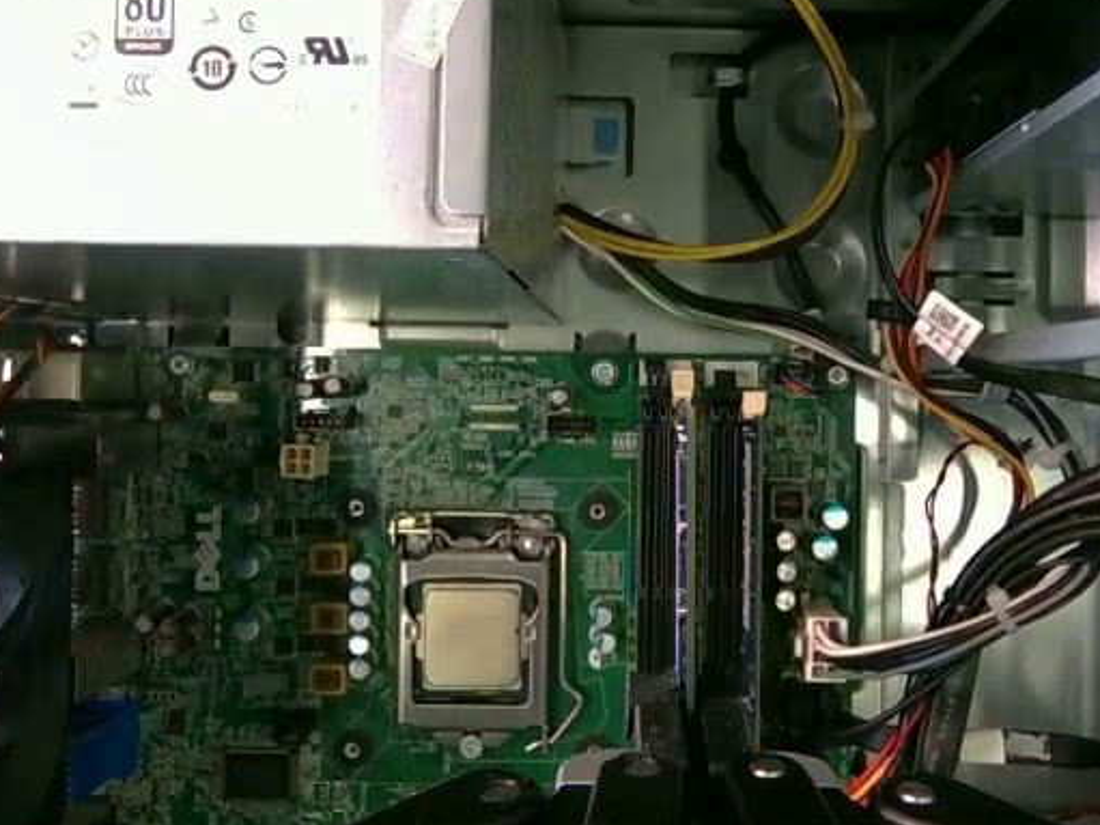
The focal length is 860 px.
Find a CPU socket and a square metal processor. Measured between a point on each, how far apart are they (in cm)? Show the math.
CPU socket: at (474, 569), depth ~ 25.8 cm
Square metal processor: at (470, 645), depth ~ 25.8 cm
Difference in the image plane ~ 2.3 cm
Depth difference = 25.8 - 25.8 = 0.0 cm
Total distance = sqrt(difference in the image plane**2 + depth difference**2) = sqrt(2.3**2 + 0.0**2) = 2.3 cm
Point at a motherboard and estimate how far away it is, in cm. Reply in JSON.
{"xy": [392, 569], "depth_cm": 26.2}
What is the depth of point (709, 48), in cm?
27.9
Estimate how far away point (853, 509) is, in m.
0.266
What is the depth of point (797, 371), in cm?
26.2
